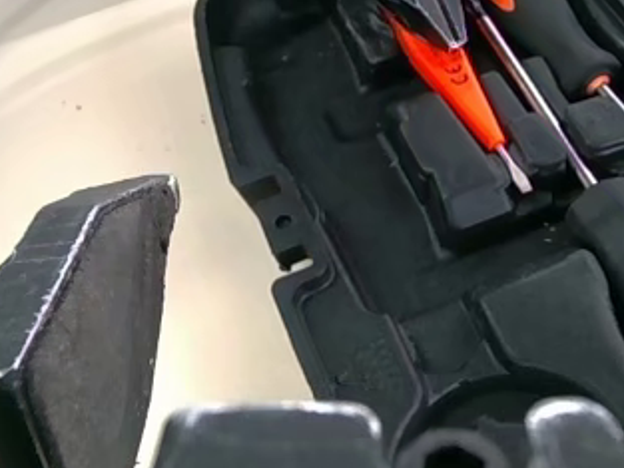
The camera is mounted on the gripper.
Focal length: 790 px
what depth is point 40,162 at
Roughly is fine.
299 mm
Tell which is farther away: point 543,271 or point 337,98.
point 337,98
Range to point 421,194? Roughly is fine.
247 mm
